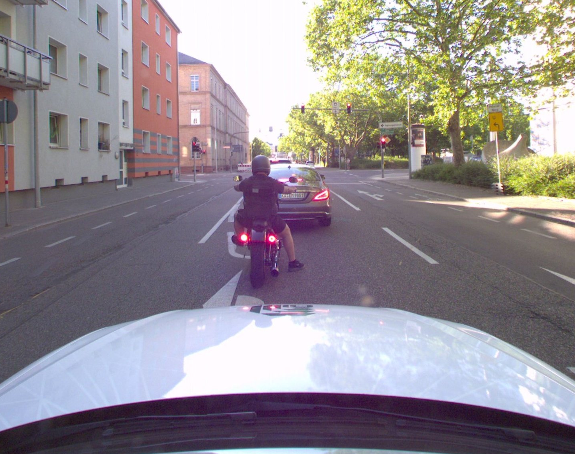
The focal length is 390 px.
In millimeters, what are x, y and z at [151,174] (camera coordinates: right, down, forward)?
(-8816, -3407, 24512)

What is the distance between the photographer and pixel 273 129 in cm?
5049

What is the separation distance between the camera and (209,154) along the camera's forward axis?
156 feet

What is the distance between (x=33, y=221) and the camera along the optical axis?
10367mm

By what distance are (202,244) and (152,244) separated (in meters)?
0.95

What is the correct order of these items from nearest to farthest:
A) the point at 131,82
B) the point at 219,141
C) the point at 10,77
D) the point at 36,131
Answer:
1. the point at 10,77
2. the point at 36,131
3. the point at 131,82
4. the point at 219,141

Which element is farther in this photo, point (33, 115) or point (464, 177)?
point (464, 177)

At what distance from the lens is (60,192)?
14.8 m

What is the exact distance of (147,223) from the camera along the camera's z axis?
1025 centimetres

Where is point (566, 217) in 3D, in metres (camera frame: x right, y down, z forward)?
(6.79, -0.30, 9.73)

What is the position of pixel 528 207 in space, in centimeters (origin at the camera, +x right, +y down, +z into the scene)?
(699, -63, 1154)

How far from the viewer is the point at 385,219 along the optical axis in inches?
391

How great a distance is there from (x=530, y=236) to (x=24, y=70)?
13.5m

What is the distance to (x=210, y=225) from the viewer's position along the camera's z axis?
369 inches

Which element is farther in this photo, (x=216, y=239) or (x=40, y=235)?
(x=40, y=235)

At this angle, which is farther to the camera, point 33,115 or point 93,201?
point 93,201

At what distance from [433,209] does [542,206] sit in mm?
3043

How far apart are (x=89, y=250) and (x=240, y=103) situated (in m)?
73.6

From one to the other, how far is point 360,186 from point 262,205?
17.8 metres

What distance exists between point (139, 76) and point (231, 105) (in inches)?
1728

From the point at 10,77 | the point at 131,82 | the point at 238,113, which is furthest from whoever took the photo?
the point at 238,113

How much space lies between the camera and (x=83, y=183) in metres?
16.6

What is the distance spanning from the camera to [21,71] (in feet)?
33.8
